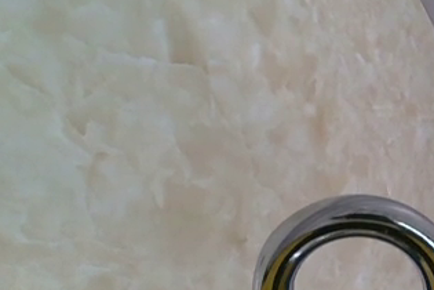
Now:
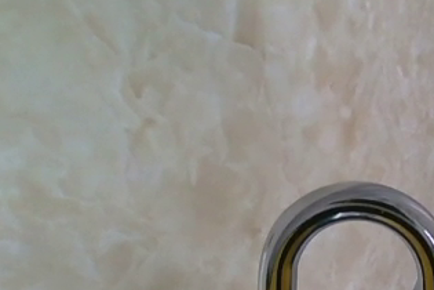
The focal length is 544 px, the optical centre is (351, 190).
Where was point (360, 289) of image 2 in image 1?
[371, 280]
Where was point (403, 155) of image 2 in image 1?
[385, 140]
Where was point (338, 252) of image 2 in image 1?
[337, 247]
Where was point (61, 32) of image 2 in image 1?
out of view
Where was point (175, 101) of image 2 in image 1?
[123, 131]
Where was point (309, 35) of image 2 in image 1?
[250, 41]
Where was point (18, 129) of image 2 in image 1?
out of view
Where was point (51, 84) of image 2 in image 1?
out of view
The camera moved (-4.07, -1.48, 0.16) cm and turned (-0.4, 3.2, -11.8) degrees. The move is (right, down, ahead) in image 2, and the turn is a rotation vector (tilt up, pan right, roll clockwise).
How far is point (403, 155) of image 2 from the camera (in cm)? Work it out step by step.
In image 1: (385, 140)
Lens distortion: small
With the camera's turn undone = (385, 140) rotated by (0.4, -3.2, 11.8) degrees = (365, 141)
Disparity in x = 365 − 403 = -38 px
Pixels from centre = 365 − 351 = 14 px
Depth = (focal length × move right − pixels from centre × move ahead) / disparity = (544 × (-4.07) − 14 × 0.16) / (-38) = (-2214.08 − 2.24) / (-38) = -2216.32 / (-38) = 58.3 cm
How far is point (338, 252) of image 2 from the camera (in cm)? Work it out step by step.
In image 1: (337, 247)
Lens distortion: small
With the camera's turn undone = (337, 247) rotated by (0.4, -3.2, 11.8) degrees = (296, 236)
Disparity in x = 296 − 338 = -42 px
Pixels from centre = 296 − 351 = -55 px
Depth = (focal length × move right − pixels from centre × move ahead) / disparity = (544 × (-4.07) − (-55) × 0.16) / (-42) = (-2214.08 − (-8.8)) / (-42) = -2205.28 / (-42) = 52.5 cm
